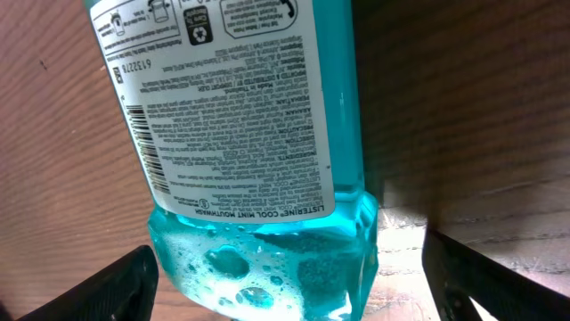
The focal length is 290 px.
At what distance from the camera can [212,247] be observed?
0.080 metres

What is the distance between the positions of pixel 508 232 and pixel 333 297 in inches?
2.19

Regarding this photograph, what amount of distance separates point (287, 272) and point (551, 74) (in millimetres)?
80

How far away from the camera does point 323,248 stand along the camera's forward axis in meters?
0.072

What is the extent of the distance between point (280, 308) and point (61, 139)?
140mm

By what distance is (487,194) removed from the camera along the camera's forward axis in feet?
0.270

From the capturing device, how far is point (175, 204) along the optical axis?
8.0cm

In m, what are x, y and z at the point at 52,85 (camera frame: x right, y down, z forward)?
(-0.108, -0.035, 0.134)

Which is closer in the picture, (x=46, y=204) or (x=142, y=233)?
(x=142, y=233)

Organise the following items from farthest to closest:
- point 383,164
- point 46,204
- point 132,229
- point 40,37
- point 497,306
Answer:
point 46,204, point 132,229, point 40,37, point 383,164, point 497,306

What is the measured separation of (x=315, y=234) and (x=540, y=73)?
2.61 inches

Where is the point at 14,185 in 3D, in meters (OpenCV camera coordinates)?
(-0.171, 0.017, 0.183)

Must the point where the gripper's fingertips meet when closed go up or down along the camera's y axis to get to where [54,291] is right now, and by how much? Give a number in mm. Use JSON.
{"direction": "down", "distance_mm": 66}

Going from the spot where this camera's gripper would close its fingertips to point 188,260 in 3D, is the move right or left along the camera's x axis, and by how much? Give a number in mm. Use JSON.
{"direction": "left", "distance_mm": 27}

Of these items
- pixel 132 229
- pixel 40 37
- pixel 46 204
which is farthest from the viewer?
pixel 46 204

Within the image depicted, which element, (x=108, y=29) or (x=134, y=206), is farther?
(x=134, y=206)

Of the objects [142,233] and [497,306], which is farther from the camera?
[142,233]

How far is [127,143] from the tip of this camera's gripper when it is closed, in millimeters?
89

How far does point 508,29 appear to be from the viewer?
2.66 inches

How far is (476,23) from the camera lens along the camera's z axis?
6.9 cm

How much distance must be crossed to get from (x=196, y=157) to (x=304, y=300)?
0.157ft

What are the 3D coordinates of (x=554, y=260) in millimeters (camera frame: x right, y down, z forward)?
(78, 29, 82)

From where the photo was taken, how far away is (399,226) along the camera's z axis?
0.316 ft

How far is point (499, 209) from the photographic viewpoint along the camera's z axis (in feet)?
0.272

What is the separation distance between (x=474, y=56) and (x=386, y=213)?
5.2cm

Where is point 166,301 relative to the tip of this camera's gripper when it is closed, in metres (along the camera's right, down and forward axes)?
(-0.067, 0.048, 0.072)

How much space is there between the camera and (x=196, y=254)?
0.083 meters
